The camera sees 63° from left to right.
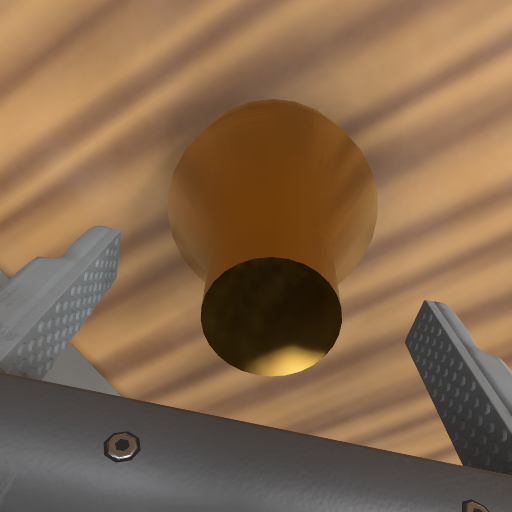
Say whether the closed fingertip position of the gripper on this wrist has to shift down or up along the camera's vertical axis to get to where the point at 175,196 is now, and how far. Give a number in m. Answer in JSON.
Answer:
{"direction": "up", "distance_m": 0.036}

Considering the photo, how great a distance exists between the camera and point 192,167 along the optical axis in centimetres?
15.8

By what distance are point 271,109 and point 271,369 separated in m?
0.098

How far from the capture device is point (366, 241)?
0.559ft

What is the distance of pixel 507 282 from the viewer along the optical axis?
22.1cm

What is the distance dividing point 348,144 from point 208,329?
9.5 centimetres

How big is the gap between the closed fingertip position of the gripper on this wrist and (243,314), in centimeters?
4.7

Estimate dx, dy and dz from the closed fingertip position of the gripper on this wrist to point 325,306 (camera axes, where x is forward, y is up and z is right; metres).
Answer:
(-0.049, -0.001, 0.012)

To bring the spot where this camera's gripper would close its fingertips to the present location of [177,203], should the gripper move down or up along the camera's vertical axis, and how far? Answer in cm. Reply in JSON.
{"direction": "up", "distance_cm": 3.3}

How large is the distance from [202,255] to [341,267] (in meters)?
0.047

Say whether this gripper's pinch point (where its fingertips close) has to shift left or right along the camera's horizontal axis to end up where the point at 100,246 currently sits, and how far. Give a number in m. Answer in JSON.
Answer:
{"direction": "left", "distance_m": 0.054}

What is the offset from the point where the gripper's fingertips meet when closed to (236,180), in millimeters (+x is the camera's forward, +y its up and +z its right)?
(-16, 37, -11)

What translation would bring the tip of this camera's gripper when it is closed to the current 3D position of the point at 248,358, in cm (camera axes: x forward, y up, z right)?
(-4.1, -1.6, -0.7)

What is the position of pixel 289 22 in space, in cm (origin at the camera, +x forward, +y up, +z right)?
(17.4, 9.8, 1.4)

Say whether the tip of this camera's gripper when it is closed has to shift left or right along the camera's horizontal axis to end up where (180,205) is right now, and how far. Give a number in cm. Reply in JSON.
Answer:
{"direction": "left", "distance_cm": 3.4}

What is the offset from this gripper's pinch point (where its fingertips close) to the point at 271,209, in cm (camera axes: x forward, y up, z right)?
(-2.8, 2.6, 0.0)

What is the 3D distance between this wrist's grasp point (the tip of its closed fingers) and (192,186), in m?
0.047

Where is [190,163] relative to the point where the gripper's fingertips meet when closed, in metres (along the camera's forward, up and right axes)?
(0.008, 0.048, -0.030)

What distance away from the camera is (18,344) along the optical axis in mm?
86

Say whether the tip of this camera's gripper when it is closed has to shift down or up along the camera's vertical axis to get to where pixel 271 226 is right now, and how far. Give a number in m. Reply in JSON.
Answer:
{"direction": "up", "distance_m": 0.020}
